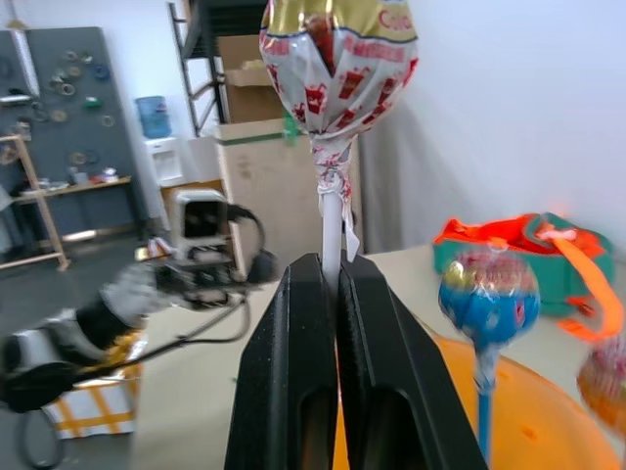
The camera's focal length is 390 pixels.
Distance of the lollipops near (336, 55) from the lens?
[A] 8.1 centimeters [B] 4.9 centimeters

[A]

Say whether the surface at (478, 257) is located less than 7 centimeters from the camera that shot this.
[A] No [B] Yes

[A]

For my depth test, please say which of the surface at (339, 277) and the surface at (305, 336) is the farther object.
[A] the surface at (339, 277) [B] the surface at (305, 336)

[A]

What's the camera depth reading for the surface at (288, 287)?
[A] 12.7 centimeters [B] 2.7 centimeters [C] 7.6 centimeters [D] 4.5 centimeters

[C]

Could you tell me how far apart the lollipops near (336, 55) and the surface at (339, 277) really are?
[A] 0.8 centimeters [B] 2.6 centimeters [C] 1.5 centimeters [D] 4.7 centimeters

[D]

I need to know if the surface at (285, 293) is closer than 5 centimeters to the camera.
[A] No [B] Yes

[A]

